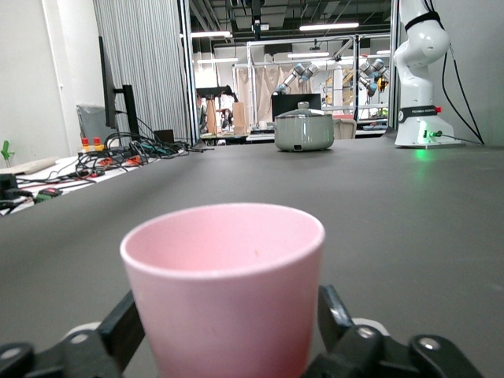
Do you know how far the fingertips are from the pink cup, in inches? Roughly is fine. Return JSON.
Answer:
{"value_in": 3}
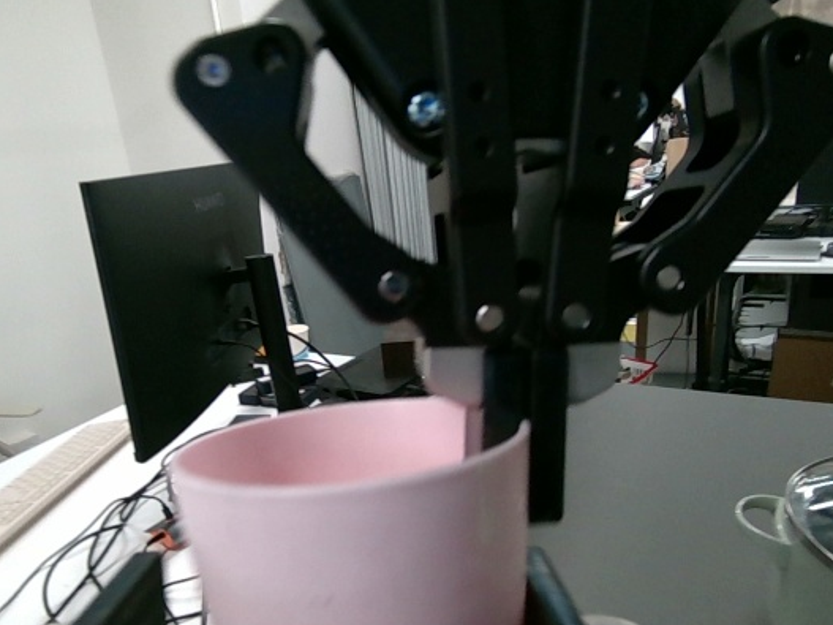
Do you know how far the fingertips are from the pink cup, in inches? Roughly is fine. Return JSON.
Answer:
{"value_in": 3}
